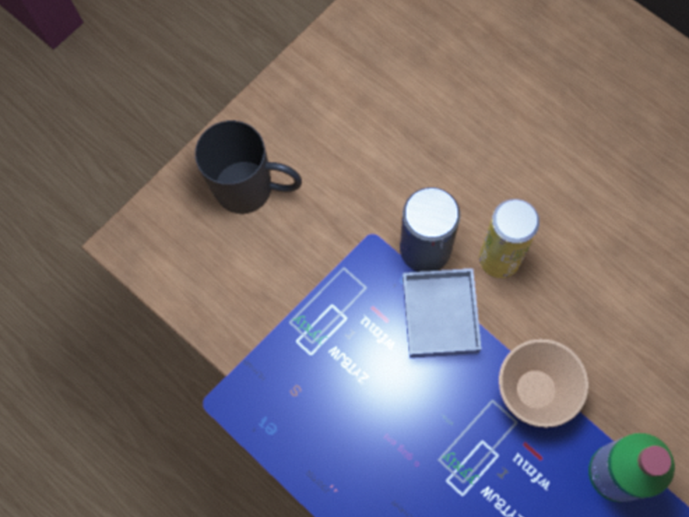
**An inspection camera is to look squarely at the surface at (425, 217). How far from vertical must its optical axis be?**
0°

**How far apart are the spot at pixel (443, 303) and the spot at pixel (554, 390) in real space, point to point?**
6.7 in

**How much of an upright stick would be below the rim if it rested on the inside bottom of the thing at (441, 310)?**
0.8 in

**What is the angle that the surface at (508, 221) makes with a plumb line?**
90°

